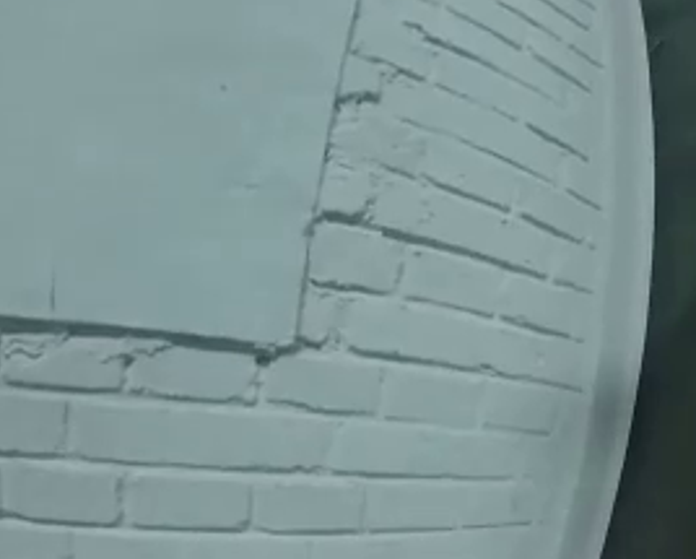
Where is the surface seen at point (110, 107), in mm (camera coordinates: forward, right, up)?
(346, -214, 169)

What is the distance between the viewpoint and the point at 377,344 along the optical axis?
381mm

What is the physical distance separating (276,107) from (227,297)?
0.19 meters

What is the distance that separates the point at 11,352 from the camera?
29.2cm

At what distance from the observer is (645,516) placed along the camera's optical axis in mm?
355

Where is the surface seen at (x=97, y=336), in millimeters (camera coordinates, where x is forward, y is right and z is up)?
(315, -219, -38)

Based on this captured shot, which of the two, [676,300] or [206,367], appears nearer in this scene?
[206,367]

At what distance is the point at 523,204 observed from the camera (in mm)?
458

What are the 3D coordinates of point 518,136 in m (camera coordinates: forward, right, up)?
(0.471, 0.201, 0.183)

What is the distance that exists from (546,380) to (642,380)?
0.488ft

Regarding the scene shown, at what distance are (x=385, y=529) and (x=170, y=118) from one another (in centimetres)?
45.9

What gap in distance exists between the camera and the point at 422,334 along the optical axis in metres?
0.40

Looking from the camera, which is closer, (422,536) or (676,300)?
(422,536)

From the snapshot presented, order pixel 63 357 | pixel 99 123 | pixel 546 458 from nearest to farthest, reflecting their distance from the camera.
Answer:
pixel 63 357, pixel 99 123, pixel 546 458

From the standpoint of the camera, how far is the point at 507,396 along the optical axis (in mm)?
417

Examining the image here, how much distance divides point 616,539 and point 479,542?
0.21 meters

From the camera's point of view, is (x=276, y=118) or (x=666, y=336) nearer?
(x=276, y=118)

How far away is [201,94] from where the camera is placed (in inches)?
14.58

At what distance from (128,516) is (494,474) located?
15.72 inches

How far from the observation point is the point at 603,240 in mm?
488

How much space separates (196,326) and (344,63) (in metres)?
0.30

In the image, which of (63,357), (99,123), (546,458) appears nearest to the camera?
(63,357)

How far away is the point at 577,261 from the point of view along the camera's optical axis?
1.551 feet
